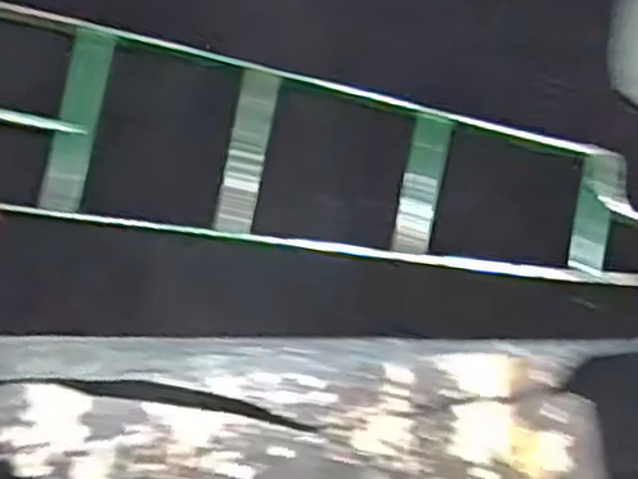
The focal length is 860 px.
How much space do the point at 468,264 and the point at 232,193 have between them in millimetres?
122

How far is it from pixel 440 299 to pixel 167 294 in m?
0.15

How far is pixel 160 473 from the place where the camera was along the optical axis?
475mm

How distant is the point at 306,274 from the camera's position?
46.7 centimetres

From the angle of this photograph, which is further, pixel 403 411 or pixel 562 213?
pixel 403 411

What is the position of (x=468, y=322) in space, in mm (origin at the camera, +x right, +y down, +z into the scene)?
(82, 46, 465)

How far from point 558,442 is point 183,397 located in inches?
8.15

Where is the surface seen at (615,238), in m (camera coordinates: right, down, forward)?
(0.147, 0.000, 0.416)

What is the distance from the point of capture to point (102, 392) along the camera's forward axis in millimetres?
479

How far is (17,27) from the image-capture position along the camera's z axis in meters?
0.43

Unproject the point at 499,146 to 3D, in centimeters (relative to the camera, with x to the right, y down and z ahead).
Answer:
(9.0, -4.7, 42.2)

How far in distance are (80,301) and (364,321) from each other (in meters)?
0.15

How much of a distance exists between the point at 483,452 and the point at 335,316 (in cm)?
11.1

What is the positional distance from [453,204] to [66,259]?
0.667ft

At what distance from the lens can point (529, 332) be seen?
1.507 ft

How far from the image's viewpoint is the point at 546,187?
0.42m

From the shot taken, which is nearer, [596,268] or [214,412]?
[596,268]

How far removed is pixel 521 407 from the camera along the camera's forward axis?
0.47 metres

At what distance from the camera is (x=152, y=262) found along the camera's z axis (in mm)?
459

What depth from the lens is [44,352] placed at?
18.57 inches

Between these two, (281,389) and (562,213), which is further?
(281,389)
